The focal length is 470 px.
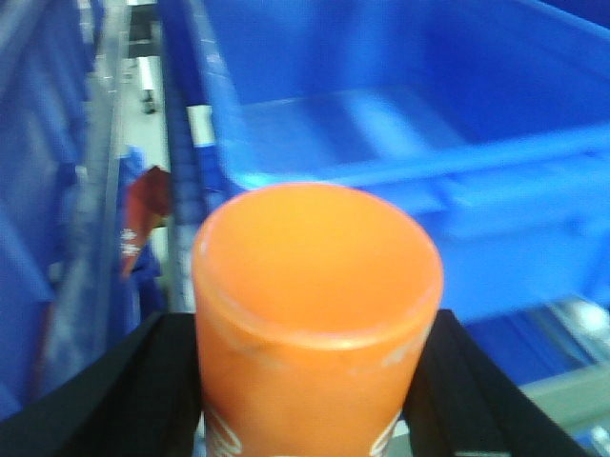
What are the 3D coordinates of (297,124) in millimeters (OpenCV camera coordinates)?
(5, -103, 586)

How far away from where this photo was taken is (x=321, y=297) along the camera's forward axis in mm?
79

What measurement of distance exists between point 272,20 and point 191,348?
536 millimetres

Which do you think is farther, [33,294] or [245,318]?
[33,294]

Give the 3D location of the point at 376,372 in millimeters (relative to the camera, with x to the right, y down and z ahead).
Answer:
(14, 27, 79)

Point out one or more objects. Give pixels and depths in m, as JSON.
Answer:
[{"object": "blue bin", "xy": [400, 144], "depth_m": 0.551}, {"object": "orange cup", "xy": [315, 305], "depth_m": 0.078}]

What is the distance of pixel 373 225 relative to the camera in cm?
9.5

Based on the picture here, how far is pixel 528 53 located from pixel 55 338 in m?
0.46

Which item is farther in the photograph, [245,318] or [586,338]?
[586,338]

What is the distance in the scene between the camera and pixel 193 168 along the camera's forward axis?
0.53 m

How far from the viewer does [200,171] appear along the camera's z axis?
0.53 metres

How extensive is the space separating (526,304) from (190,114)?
437mm

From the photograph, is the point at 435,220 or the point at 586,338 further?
the point at 586,338

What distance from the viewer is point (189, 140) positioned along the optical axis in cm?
57.0

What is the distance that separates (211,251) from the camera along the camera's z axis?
85mm

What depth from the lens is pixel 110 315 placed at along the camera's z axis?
0.37 meters

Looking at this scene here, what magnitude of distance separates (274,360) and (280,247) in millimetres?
21

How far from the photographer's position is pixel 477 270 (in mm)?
291
